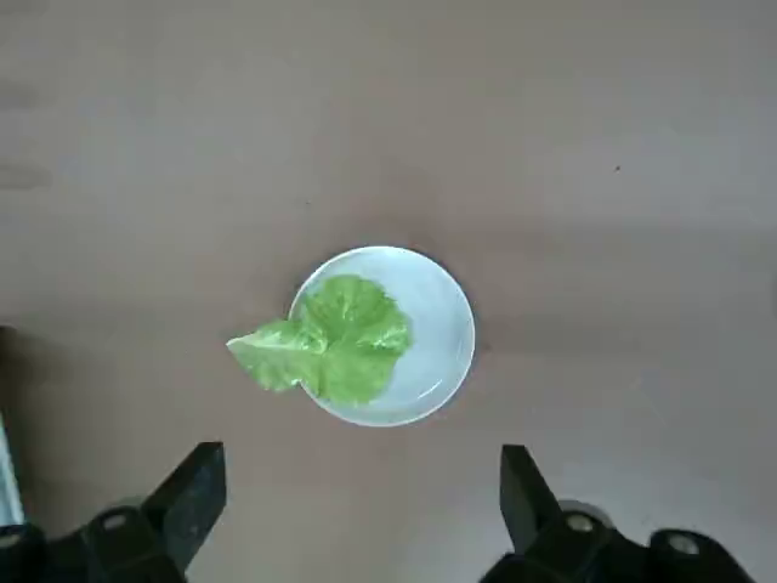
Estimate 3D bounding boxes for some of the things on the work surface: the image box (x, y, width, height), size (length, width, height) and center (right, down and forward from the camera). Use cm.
1. white plate: [290, 247, 185, 179]; [18.2, 17.1, 1.5]; [-0.2, 4.6, 47.5] cm

